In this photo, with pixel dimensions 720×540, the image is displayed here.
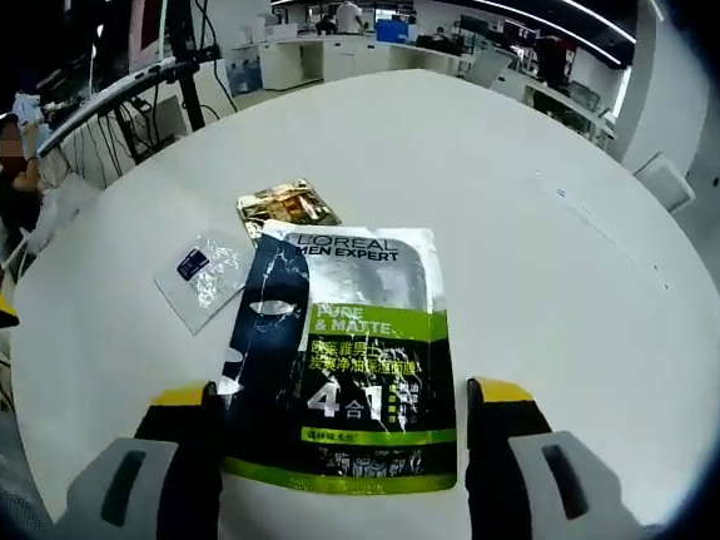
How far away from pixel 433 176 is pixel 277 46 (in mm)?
3446

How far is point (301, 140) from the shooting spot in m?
0.28

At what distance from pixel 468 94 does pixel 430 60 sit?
7.458 feet

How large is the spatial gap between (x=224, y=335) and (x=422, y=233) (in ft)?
0.49

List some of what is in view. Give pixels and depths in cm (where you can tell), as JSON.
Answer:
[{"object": "gold foil packet", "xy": [281, 204], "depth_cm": 20.0}, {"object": "black-and-green sachet pack", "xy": [339, 358], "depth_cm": 12.5}, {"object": "white table", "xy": [535, 119], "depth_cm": 47.3}, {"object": "clear sample sachet", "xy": [199, 275]}]

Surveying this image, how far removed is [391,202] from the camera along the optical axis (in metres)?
0.21

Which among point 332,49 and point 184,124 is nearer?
point 184,124

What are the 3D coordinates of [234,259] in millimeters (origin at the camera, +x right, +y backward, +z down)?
(-85, -166, -7)

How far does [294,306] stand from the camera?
143mm

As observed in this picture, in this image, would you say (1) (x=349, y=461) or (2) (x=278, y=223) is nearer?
(1) (x=349, y=461)

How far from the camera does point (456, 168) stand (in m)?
0.26

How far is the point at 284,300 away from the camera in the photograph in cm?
14.5

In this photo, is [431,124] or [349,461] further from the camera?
[431,124]

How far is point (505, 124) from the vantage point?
0.39m

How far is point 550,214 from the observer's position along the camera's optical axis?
221 mm

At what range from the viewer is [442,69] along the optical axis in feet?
7.15

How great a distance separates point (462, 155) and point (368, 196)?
5.86 inches

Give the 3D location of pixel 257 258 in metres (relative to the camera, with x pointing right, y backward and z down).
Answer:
(-0.067, -0.164, -0.007)
